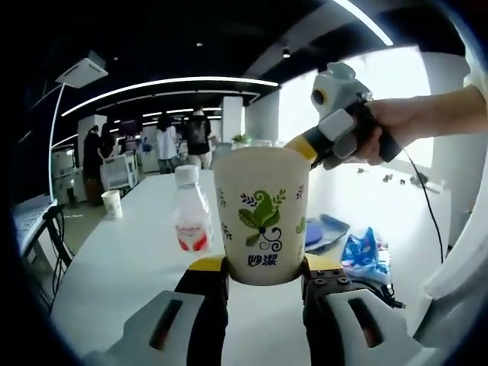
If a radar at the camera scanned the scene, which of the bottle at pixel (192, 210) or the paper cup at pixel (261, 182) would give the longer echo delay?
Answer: the bottle
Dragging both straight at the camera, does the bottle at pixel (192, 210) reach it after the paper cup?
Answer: yes
